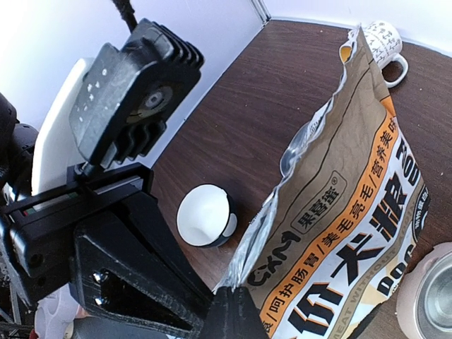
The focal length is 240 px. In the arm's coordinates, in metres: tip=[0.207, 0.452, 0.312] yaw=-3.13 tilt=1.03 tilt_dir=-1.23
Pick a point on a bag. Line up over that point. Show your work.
Bag: at (337, 227)
Spot straight below the gripper: (267, 294)
Offset right in the picture ~ 0.043 m
Offset up in the picture ~ 0.034 m
Picture right, in the arm's axes = (cos(yaw), sin(yaw)) = (cos(-3.13), sin(-3.13)) = (-1.000, -0.012)
Picture up, in the arm's axes = (-sin(yaw), cos(yaw)) = (0.012, -1.000)
Move = offset right * picture right + offset up * picture up = 0.043 * (-1.000, -0.012) + 0.034 * (0.012, -1.000) = (-0.043, -0.035) m
Goal = tip + move = (0.207, 0.452) + (-0.043, -0.035) = (0.164, 0.417) m
Length of the move = sqrt((-0.043)**2 + (-0.035)**2) = 0.055 m
Lined up before moving (within 0.02 m)? 0.055 >= 0.02, so no
